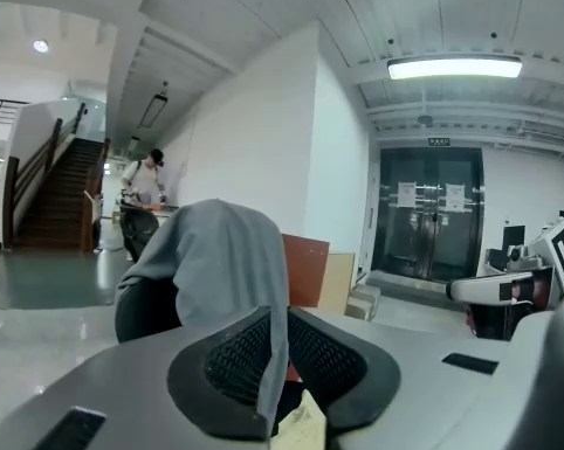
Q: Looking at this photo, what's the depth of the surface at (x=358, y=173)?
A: About 1.83 metres.
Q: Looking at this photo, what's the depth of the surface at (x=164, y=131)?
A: About 3.44 metres.
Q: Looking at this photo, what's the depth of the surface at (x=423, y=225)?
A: About 2.63 metres.
